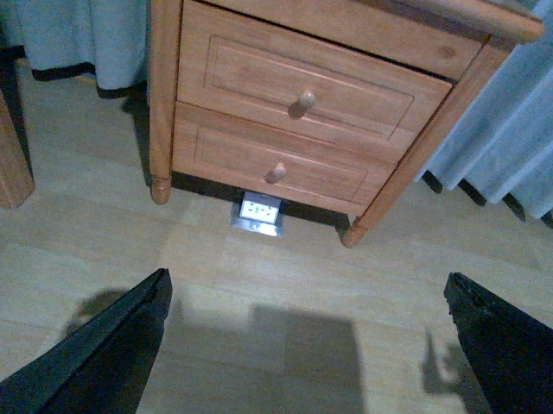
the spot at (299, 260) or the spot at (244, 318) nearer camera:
the spot at (244, 318)
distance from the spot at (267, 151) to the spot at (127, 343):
487 millimetres
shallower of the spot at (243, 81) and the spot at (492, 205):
the spot at (243, 81)
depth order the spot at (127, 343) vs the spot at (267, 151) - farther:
the spot at (267, 151)
